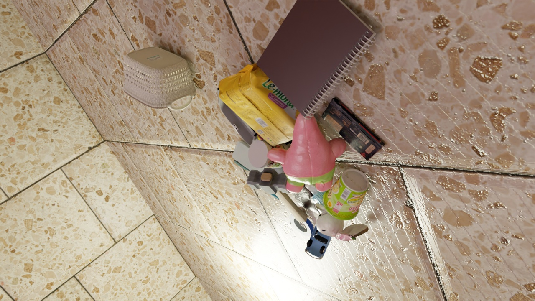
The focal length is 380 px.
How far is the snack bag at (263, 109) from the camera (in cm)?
94.0
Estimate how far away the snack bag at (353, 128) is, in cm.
86.8
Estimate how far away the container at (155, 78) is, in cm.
125.4
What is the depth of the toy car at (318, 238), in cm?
111.7
